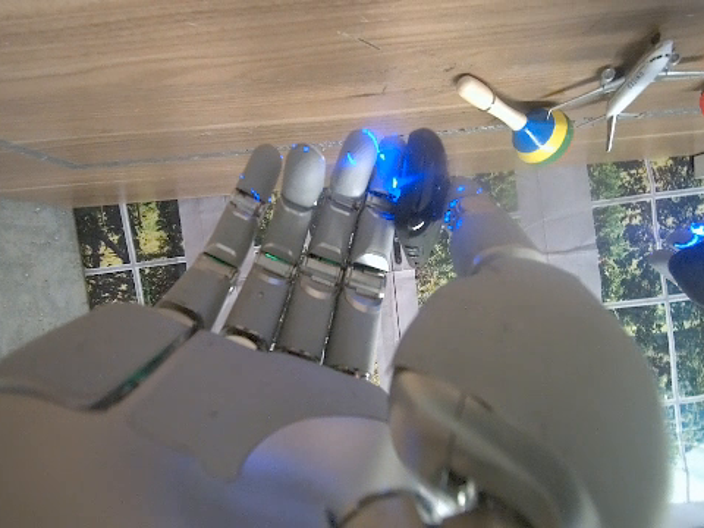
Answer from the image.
what is distance of point (239, 145) to the camera -> Looks like 40.4 cm.
Camera-to-point (517, 113) range? -> Roughly 33.0 cm from the viewpoint.
depth of point (341, 122) -> Close to 36.0 cm.
Camera-to-point (304, 78) range? -> I'd estimate 26.8 cm.
What's the camera depth reading for point (137, 144)? -> Around 37.0 cm.
Depth to point (310, 135), please. -> That's 39.0 cm.
